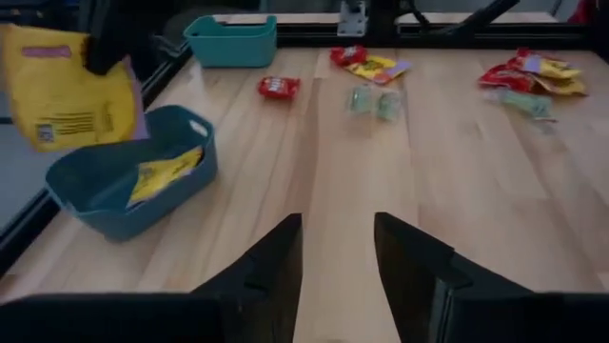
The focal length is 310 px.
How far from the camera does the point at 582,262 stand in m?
0.266

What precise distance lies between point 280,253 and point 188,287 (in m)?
0.230

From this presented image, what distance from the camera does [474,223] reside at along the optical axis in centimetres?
29.9

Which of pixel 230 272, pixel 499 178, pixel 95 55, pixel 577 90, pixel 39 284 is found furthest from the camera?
pixel 577 90

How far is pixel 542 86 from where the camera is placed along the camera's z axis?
43.6 centimetres

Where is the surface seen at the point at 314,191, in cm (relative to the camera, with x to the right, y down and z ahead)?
(0.9, 1.8, 33.9)

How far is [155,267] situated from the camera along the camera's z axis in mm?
283

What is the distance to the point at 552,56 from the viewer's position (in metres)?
0.524

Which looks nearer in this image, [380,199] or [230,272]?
[230,272]

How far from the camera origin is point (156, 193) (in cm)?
29.4

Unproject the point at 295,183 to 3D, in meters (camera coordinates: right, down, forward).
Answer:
(-0.012, 0.010, 0.347)

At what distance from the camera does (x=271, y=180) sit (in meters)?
0.353

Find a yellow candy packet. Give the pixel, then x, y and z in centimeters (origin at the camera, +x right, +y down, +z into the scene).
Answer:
(65,93), at (-16.5, -5.5, 20.8)

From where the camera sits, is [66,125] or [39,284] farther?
[39,284]

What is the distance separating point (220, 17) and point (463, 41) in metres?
0.512

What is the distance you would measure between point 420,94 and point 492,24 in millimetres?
266

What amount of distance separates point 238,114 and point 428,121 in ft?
0.872

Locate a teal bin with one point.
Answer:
(133, 186)

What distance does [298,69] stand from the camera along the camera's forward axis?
536 millimetres
